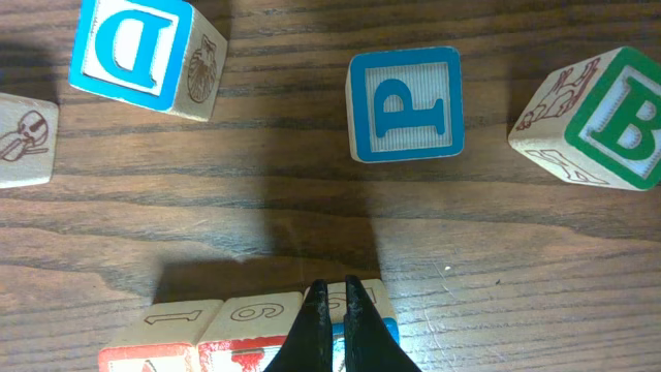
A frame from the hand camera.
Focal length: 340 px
**Question:** If the block at pixel (150, 50) and the cube at pixel (405, 106) traded places in a tray, with the cube at pixel (405, 106) moving to where the block at pixel (150, 50) is, which way in the image would the cube at pixel (405, 106) move, left or right?
**Answer:** left

**Question:** Told to pick the object farther left in the photo, which should the robot choose: the block at pixel (150, 50) or the cube at pixel (405, 106)?
**Answer:** the block

**Question:** After turning the picture upside down, would the block at pixel (150, 50) end up nearer the top edge than the cube at pixel (405, 106)?
**Answer:** no

